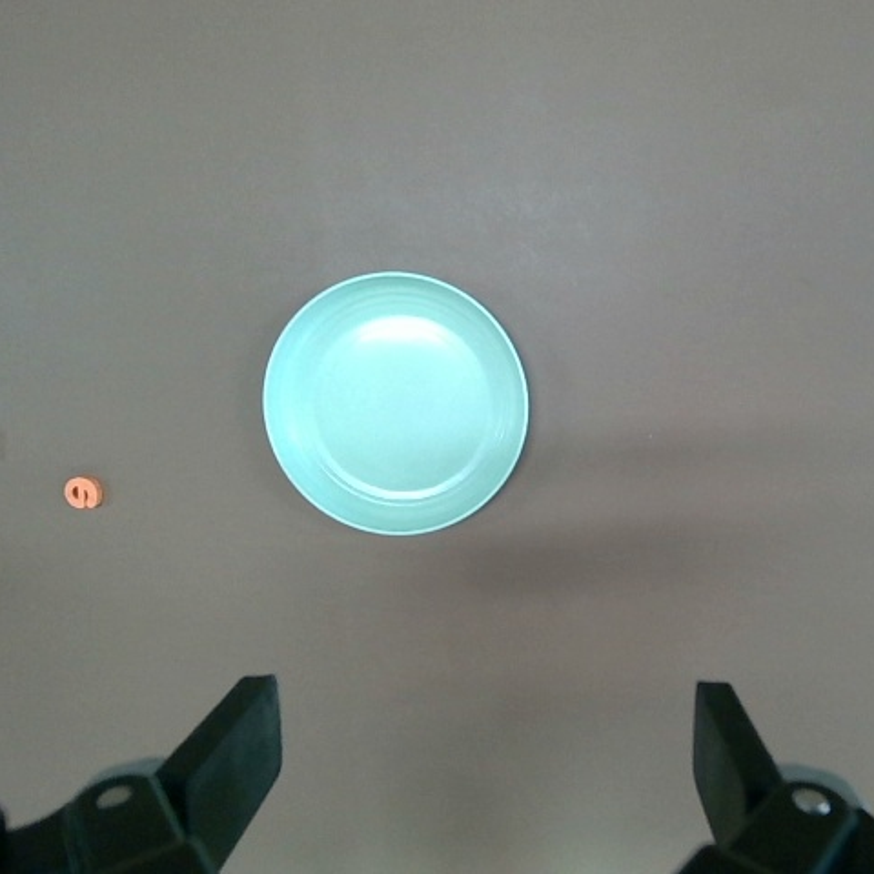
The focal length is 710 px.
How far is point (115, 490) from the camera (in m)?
0.562
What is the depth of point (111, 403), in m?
0.550
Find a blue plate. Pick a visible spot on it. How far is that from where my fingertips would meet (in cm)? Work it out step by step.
Where the fingertips would meet: pixel (493, 696), depth ≈ 16.4 cm
Blue plate: pixel (396, 386), depth ≈ 54.4 cm
Ahead = object depth - fingertip depth = 54.4 - 16.4 = 38.0 cm
Right of the fingertips ≈ -10.0 cm
Down from the fingertips ≈ -10.1 cm
Straight-line distance = sqrt(ahead^2 + right^2 + down^2) = sqrt(38.0^2 + (-10.0)^2 + (-10.1)^2) = 40.6 cm
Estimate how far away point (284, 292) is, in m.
0.535
